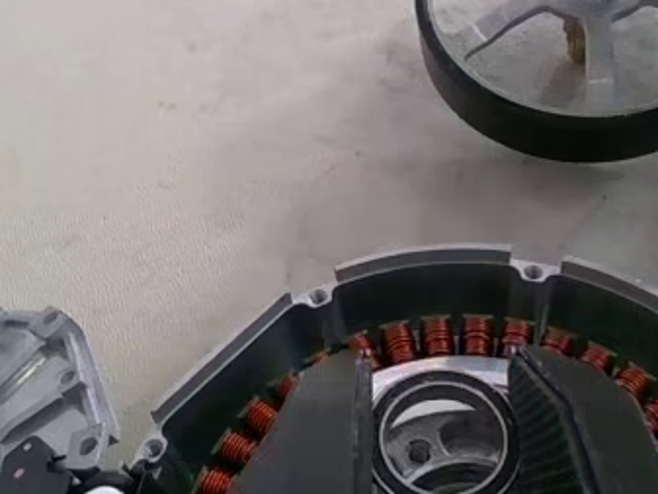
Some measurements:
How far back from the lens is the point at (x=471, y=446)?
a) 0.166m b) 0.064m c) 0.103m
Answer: c
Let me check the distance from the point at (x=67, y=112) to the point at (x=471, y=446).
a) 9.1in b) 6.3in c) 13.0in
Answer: b
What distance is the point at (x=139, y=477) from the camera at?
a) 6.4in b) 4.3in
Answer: b
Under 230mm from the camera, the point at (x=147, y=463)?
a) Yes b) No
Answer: a
